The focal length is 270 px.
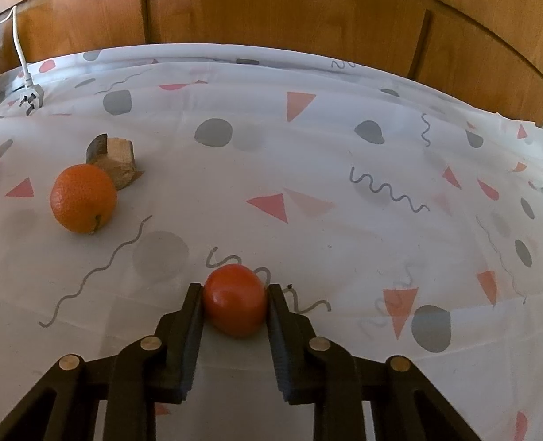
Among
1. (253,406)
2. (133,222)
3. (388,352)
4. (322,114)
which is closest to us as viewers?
(253,406)

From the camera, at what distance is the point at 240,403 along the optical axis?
0.092m

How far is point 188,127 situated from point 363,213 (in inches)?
5.87

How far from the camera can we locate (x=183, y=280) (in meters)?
0.126

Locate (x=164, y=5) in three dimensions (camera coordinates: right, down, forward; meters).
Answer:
(-0.130, -0.289, 0.258)

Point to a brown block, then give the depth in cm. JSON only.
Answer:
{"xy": [116, 162], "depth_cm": 14.1}

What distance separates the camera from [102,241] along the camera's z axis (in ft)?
0.428

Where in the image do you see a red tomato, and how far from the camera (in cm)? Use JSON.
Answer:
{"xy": [235, 300], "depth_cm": 10.0}

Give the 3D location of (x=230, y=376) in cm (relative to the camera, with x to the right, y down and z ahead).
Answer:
(-1.5, 6.5, 9.9)

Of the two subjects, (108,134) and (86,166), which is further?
(108,134)

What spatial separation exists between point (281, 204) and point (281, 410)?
115 mm

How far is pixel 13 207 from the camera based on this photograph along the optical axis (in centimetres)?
12.6

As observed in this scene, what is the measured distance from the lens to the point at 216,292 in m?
0.103

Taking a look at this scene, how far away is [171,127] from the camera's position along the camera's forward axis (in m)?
0.203

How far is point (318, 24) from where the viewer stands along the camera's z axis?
28.6cm

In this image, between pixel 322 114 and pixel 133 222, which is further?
pixel 322 114

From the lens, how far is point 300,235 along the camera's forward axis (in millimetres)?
154

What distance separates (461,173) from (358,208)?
149 mm

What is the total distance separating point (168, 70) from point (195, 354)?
305 mm
